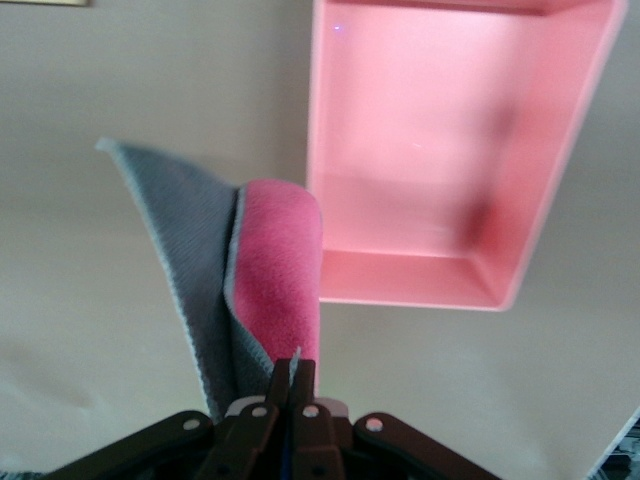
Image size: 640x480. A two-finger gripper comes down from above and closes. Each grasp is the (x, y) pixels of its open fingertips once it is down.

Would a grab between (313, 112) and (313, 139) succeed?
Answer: No

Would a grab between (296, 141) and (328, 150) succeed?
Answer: Yes

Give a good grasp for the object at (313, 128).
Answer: [[300, 126], [326, 128]]

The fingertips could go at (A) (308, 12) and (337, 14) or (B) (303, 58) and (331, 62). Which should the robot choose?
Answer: B

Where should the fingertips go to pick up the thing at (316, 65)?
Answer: [[303, 56], [331, 60]]

